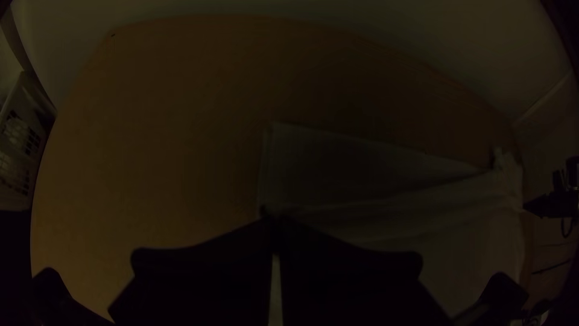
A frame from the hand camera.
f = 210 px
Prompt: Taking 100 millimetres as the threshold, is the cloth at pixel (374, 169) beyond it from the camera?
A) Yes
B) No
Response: A

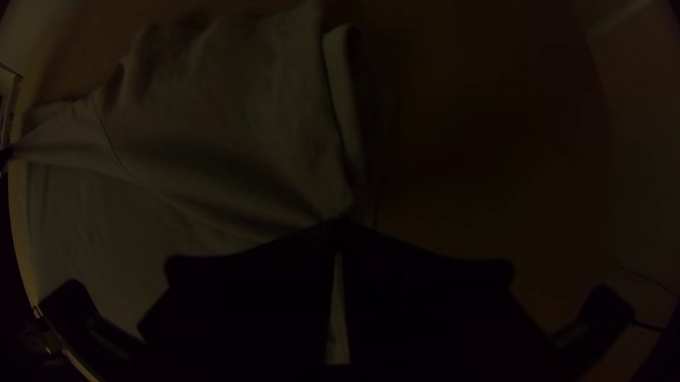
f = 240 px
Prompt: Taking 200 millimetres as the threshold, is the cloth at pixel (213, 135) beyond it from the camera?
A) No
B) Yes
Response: A

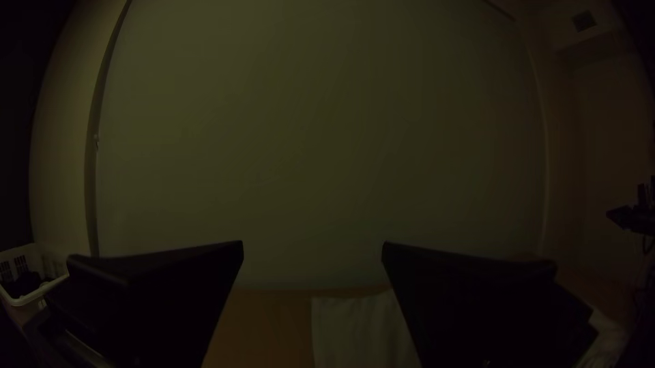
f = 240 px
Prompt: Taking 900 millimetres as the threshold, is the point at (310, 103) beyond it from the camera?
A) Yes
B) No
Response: B

